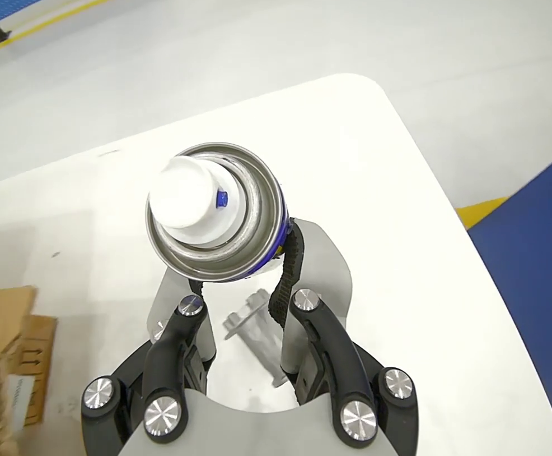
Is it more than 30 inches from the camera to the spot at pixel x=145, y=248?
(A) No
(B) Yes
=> A
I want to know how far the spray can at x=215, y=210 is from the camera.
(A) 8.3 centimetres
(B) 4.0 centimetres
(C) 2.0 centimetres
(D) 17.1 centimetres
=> A
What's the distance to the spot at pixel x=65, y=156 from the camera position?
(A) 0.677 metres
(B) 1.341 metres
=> B
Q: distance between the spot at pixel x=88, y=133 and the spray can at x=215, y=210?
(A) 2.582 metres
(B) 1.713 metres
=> B
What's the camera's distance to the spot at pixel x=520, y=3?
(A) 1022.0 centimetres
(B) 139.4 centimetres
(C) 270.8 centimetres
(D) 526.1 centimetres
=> B
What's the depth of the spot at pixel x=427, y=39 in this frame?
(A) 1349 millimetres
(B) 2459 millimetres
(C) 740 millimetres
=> A
